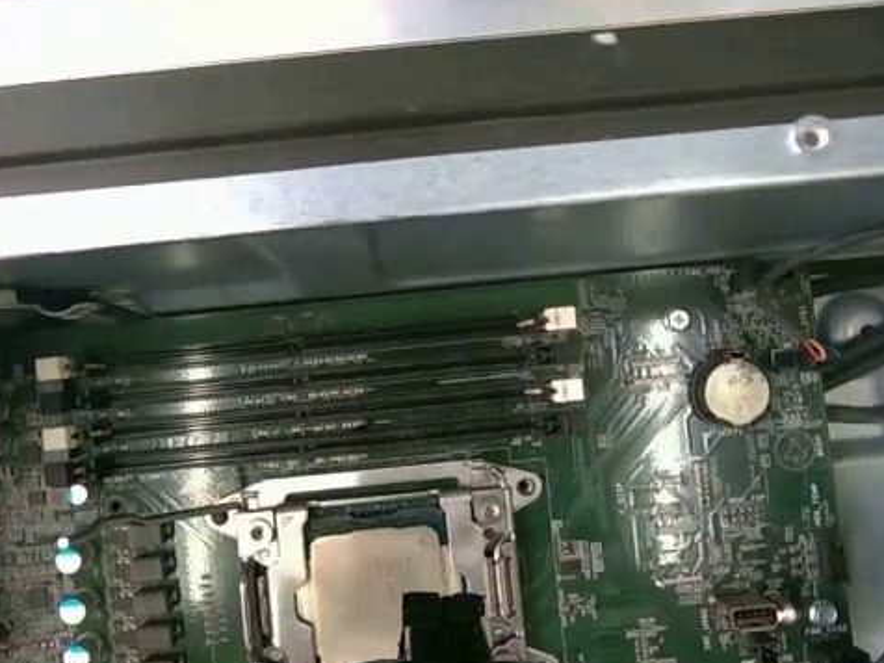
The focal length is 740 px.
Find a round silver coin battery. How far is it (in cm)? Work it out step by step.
Pixel: (728, 389)
Edges: (691, 390), (771, 390)
Size in pixels = 771 - 691 = 80 px
Real size ~ 2.3 cm
Distance from the camera = focal length * real size / size in pixels = 740 * 2.3 / 80 = 21.3 cm
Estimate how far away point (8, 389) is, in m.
0.227
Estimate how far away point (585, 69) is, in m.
0.079
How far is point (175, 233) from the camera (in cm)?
7.9
